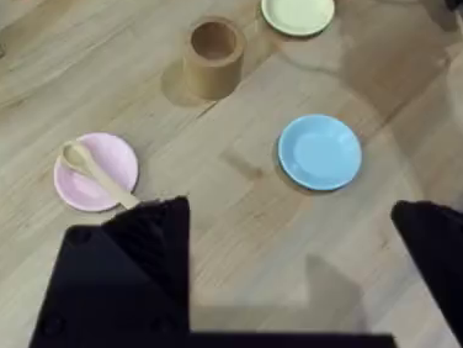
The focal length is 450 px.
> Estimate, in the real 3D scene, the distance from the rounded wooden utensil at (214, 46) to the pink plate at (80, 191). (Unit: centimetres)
19.3 centimeters
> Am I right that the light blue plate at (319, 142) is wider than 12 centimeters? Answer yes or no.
No
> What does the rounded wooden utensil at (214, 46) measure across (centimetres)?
5.5 centimeters
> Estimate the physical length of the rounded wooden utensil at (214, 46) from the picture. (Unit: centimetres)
7.8 centimeters
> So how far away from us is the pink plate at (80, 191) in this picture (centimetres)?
42.0 centimeters
